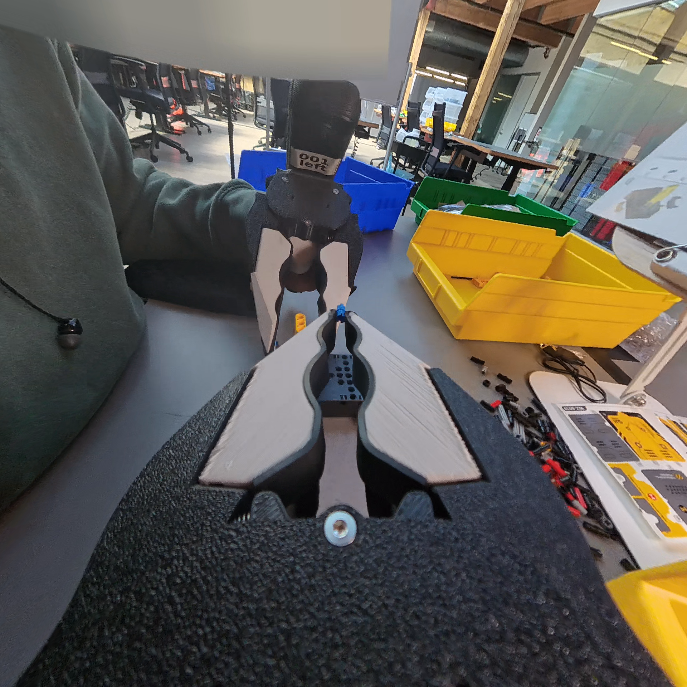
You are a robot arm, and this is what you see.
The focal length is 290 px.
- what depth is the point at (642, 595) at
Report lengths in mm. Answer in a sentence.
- The depth at the point at (642, 595) is 145 mm.
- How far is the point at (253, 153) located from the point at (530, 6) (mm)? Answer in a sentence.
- The estimated distance from the point at (530, 6) to the point at (253, 153) is 7770 mm.
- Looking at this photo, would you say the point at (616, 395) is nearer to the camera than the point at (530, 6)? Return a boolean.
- True
